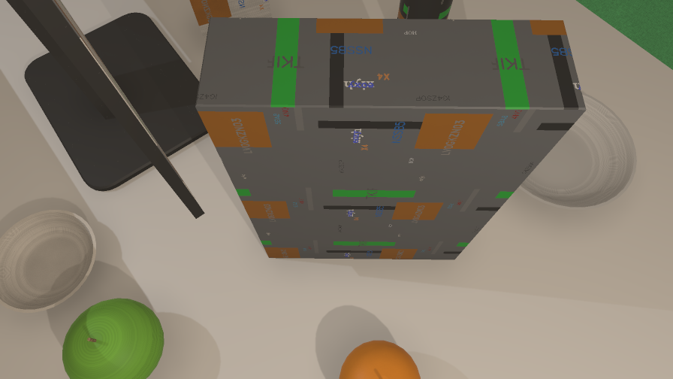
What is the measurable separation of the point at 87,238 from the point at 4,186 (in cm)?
13.2

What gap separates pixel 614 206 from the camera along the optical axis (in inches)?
19.75

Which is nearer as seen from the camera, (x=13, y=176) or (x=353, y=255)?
(x=353, y=255)

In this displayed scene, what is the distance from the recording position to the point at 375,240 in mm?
418

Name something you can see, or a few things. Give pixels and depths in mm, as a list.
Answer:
- monitor (138, 77): 560 mm
- bowl (44, 260): 471 mm
- box (382, 126): 242 mm

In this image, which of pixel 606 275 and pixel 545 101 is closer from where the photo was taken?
pixel 545 101

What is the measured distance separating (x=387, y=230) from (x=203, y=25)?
344mm

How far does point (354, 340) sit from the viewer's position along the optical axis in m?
0.444

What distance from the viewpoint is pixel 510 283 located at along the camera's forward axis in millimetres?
466

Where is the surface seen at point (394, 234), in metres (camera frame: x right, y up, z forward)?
(0.052, -0.040, 0.404)

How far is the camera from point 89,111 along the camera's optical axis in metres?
0.539

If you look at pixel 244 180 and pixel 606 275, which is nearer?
pixel 244 180

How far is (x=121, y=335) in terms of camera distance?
37.7 cm

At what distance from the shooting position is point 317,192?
320mm

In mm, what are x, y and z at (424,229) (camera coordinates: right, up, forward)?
(75, -34, 391)

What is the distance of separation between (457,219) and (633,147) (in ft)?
0.892

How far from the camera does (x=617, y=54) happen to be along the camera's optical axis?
0.589m

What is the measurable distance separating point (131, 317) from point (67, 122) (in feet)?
0.901
